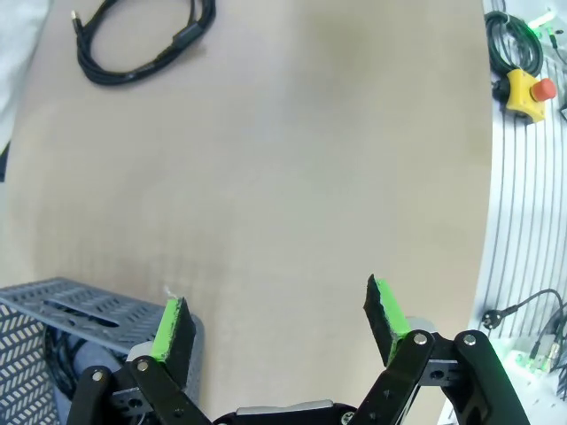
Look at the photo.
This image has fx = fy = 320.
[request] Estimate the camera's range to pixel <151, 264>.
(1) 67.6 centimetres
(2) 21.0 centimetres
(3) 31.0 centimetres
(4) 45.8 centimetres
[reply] (3)
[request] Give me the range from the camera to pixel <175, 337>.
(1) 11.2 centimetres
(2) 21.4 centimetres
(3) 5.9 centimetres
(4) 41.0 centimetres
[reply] (1)
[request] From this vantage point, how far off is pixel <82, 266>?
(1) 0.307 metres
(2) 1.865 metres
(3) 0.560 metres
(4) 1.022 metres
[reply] (1)
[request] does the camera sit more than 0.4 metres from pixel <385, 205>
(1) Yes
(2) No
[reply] (2)
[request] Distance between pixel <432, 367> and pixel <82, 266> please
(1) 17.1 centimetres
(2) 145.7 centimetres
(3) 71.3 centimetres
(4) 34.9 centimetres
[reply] (4)
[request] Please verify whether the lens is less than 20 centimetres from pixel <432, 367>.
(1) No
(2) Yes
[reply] (2)
